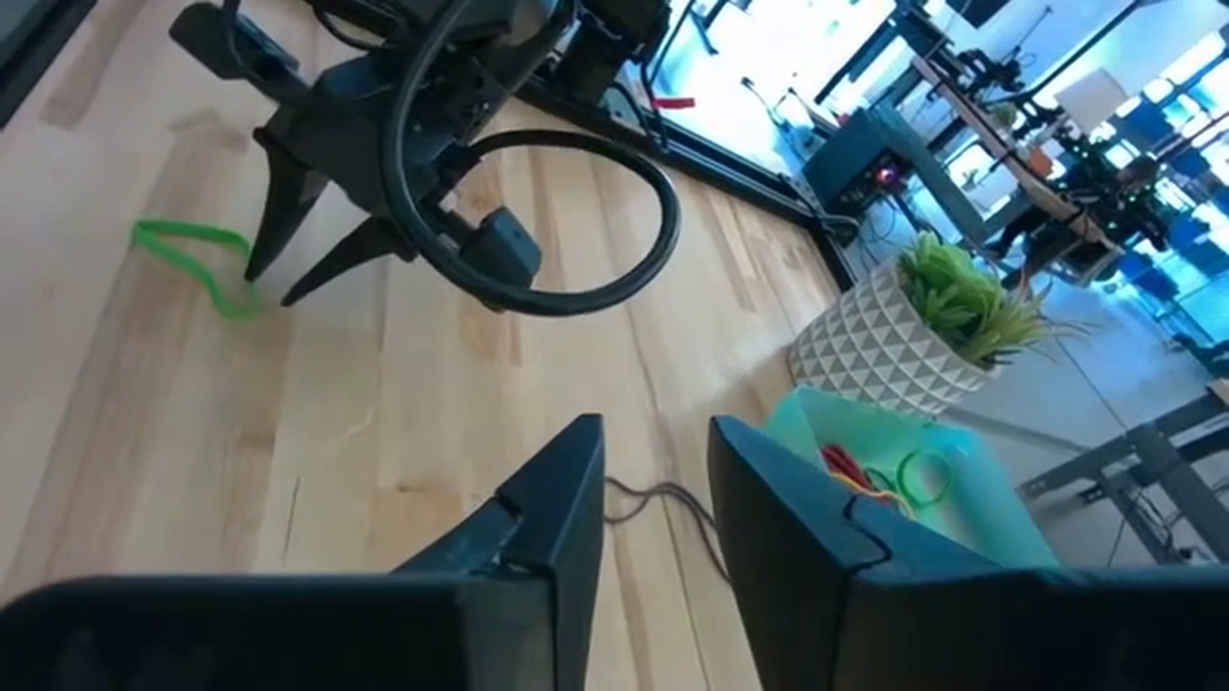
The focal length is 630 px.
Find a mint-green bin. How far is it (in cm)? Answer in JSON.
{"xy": [980, 515], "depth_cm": 54.6}
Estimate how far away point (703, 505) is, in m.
0.408
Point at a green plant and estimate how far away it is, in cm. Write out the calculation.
Position in the image: (988, 319)
Edges: (962, 358), (997, 284)
Size in the image = √((997 - 962)² + (358 - 284)²) = 82 px
True size ≈ 6.4 cm
Distance from the camera = focal length × true size / size in the image = 630 × 6.4 / 82 = 49.2 cm
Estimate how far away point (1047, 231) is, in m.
3.453
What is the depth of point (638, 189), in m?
0.628
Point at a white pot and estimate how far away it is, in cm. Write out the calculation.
Position in the image: (868, 354)
Edges: (831, 307), (929, 413)
Size in the image = √((929 - 831)² + (413 - 307)²) = 144 px
True size ≈ 11.6 cm
Distance from the camera = focal length × true size / size in the image = 630 × 11.6 / 144 = 50.8 cm
